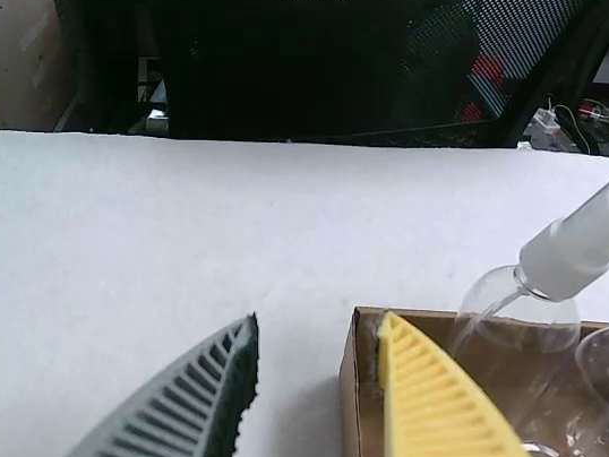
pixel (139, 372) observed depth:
28.1 cm
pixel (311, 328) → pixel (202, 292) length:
7.2 cm
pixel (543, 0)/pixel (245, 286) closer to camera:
Pixel (245, 286)
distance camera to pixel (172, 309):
30.8 cm
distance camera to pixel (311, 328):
30.0 cm
